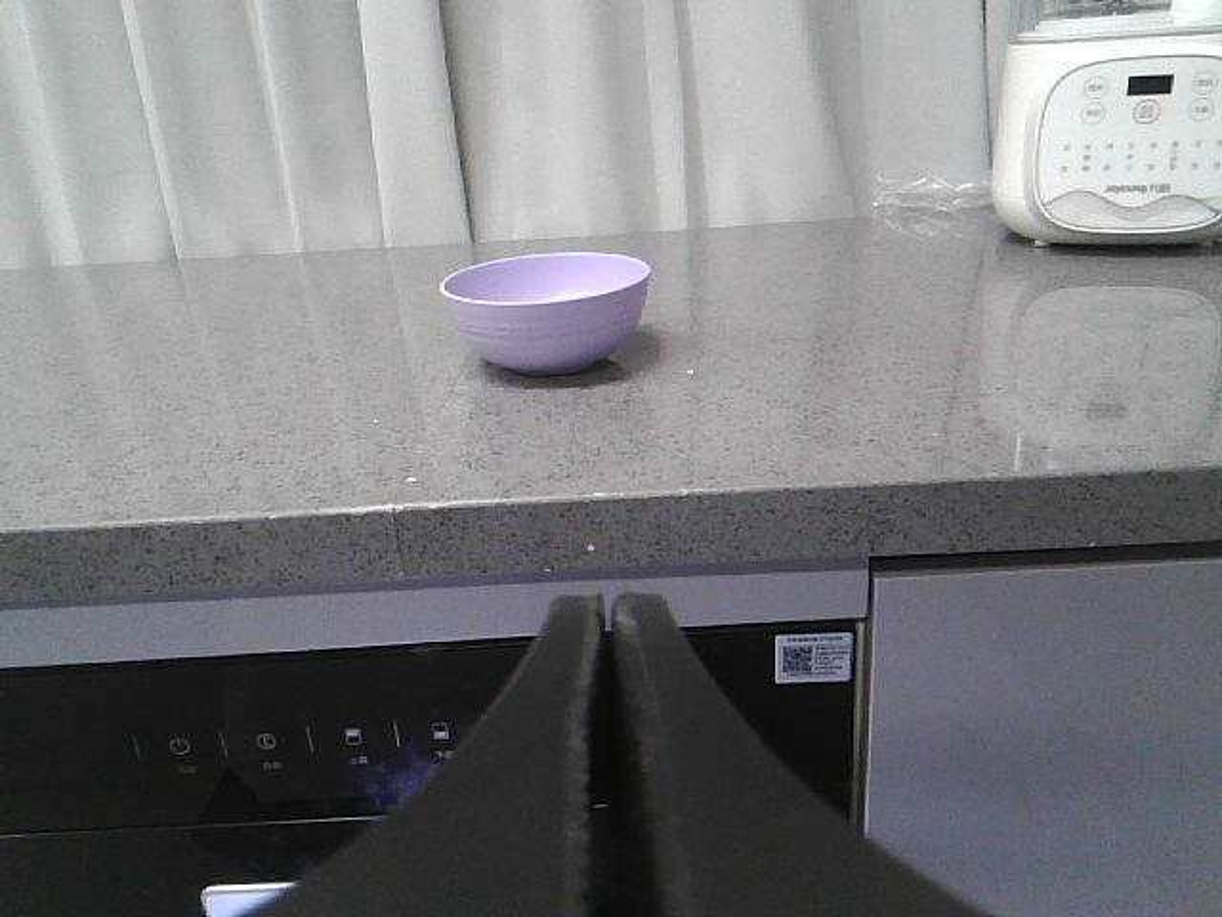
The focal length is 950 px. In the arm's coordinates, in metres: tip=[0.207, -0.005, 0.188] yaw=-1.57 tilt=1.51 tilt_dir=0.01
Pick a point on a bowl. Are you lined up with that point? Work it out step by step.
Bowl: pixel (554, 314)
Spot straight below the gripper: below the picture
Error right in the picture: about -0.029 m
Error up in the picture: about 0.422 m
Picture right, in the arm's axes = (cos(yaw), sin(yaw)) = (cos(-1.57), sin(-1.57)) = (0.001, -1.000)
Picture up, in the arm's axes = (-sin(yaw), cos(yaw)) = (1.000, 0.001)
Move = error right * picture right + error up * picture up = -0.029 * (0.001, -1.000) + 0.422 * (1.000, 0.001) = (0.422, 0.029) m
Target = tip + move = (0.207, -0.005) + (0.422, 0.029) = (0.629, 0.024) m
Distance to move = sqrt(0.422^2 + 0.029^2) = 0.423 m
Lined up (within 0.02 m)? 0.423 >= 0.02, so no
